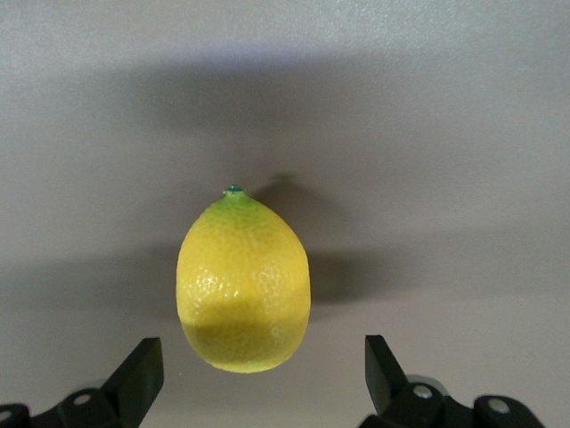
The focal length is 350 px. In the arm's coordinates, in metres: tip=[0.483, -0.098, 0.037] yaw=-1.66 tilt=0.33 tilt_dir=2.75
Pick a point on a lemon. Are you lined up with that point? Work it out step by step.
Lemon: pixel (242, 269)
Where the gripper would land: (264, 341)
Gap right in the image: about -0.006 m
Gap up in the image: about 0.045 m
Image right, in the arm's axes = (cos(yaw), sin(yaw)) = (cos(-1.66), sin(-1.66)) = (-0.089, -0.996)
Image up, in the arm's axes = (-sin(yaw), cos(yaw)) = (0.996, -0.089)
Move = gap right * image right + gap up * image up = -0.006 * (-0.089, -0.996) + 0.045 * (0.996, -0.089) = (0.045, 0.002) m
Target = tip + move = (0.483, -0.098) + (0.045, 0.002) = (0.528, -0.096) m
Length of the move = sqrt(0.045^2 + 0.002^2) = 0.045 m
Lined up (within 0.02 m)? 0.045 >= 0.02, so no
